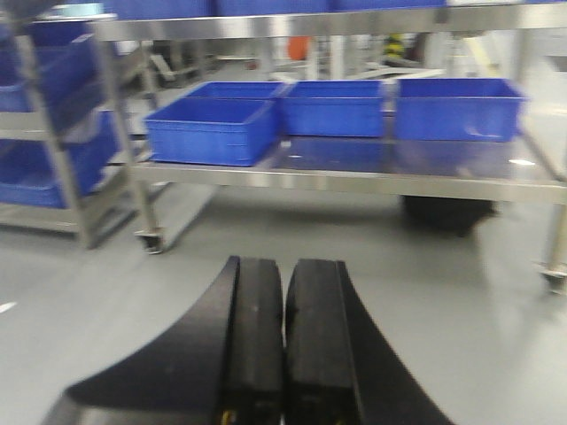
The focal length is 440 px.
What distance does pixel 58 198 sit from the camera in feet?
5.66

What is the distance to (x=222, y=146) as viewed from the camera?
4.969 ft

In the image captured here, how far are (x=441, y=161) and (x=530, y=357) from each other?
0.62 metres

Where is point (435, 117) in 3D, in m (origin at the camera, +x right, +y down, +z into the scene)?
(0.586, -0.277, 1.622)

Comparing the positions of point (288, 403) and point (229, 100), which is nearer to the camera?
point (288, 403)

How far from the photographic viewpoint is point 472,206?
1683 mm

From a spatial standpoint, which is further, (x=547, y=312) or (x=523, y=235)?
(x=523, y=235)

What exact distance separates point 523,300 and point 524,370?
0.29m

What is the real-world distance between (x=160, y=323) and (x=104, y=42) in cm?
88.3

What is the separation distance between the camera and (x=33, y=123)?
151.9 centimetres

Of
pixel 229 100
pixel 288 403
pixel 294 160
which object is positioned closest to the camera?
pixel 288 403

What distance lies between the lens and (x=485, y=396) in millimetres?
1104

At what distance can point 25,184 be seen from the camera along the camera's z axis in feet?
6.14

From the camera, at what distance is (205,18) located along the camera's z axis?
122.9 cm

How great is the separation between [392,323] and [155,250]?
92.8 cm

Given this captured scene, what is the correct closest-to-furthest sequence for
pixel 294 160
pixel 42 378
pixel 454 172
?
pixel 42 378 → pixel 454 172 → pixel 294 160

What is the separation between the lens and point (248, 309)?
10.0 cm

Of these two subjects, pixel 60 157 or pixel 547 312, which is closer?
pixel 547 312

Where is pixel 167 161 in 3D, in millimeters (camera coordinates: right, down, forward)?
(-394, -114, 1605)

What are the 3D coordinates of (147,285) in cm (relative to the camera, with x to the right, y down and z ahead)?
(-45.6, 33.1, 156.5)

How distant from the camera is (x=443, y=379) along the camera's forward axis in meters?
1.15

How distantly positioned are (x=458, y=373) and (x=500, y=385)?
0.10 metres

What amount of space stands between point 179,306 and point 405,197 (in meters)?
0.99
